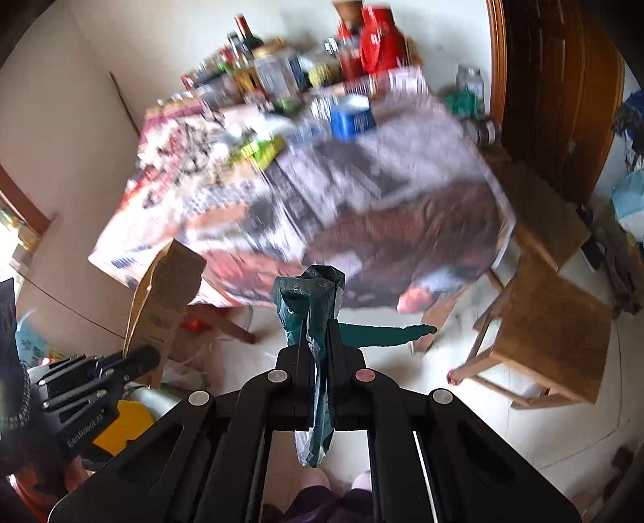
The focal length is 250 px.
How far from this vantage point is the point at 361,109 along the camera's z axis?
292 mm

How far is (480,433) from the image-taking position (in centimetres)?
4.6

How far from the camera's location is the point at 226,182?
35.1cm

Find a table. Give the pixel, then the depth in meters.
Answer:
(403, 241), 0.223 meters

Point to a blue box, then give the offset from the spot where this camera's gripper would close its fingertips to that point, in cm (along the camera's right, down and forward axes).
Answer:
[354,117], offset (5.5, -24.3, 16.8)

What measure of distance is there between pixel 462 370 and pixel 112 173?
1464mm

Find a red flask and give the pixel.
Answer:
(380, 40)

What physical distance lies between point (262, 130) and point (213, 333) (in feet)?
3.04

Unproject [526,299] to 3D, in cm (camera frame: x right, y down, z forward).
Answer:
(43.5, 6.8, 36.8)

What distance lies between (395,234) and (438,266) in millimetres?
75

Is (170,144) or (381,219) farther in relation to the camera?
(170,144)

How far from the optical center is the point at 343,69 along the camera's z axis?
17.45 inches

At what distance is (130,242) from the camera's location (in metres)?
0.37

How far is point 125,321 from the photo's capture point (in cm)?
82.3

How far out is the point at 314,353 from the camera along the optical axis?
3.74 inches

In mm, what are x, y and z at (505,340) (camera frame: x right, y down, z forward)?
(360, 139, 349)

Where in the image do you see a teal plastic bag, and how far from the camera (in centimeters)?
[310, 298], 11.9 centimeters

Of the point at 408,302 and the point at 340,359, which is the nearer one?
the point at 340,359

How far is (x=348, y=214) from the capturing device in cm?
23.9

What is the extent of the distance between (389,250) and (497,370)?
2.658 feet

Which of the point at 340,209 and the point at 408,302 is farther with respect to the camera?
the point at 408,302
